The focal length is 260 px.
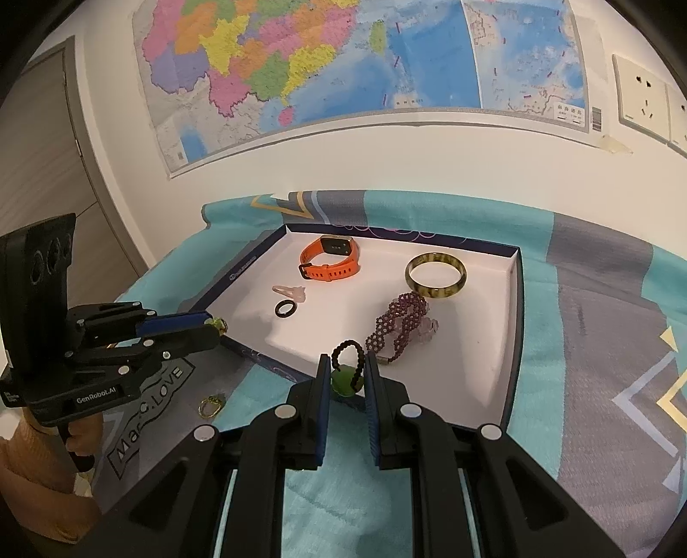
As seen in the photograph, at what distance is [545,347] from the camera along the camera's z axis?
0.164 metres

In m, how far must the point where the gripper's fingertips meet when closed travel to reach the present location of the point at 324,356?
0.019

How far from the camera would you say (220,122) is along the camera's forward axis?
0.385 meters

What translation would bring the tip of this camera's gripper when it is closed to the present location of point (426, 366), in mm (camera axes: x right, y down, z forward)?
(59, 15, 55)

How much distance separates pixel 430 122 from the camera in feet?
0.824

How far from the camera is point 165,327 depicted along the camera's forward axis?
0.505ft

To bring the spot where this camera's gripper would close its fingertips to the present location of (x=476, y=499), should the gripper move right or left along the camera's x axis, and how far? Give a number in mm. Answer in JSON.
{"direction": "right", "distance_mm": 36}

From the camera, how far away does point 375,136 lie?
0.296 m

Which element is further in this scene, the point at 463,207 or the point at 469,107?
the point at 463,207

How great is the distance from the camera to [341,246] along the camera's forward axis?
11.91 inches

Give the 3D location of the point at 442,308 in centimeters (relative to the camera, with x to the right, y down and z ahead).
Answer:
(8.6, 1.0, 22.1)

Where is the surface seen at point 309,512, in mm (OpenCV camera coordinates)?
(-22, 133, 121)

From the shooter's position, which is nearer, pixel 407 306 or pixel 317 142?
pixel 407 306

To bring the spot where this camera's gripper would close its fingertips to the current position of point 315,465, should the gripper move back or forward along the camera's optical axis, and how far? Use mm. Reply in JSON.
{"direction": "back", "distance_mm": 64}

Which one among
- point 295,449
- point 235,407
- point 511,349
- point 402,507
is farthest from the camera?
point 235,407

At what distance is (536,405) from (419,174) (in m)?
0.291

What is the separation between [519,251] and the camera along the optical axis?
209 millimetres

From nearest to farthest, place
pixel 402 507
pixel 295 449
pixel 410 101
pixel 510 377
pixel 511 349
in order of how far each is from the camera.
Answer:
pixel 295 449
pixel 402 507
pixel 510 377
pixel 511 349
pixel 410 101

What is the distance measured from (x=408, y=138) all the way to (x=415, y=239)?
0.135m

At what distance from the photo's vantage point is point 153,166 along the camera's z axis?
59.6cm

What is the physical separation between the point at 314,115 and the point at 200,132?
308mm

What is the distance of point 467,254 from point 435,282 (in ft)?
0.157

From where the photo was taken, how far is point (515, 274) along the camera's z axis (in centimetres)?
21.0

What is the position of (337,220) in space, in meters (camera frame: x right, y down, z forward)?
(-0.012, -0.117, 0.393)

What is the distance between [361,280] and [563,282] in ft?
0.717

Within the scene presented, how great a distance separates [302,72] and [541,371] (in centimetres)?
43.8

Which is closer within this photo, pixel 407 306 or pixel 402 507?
pixel 402 507
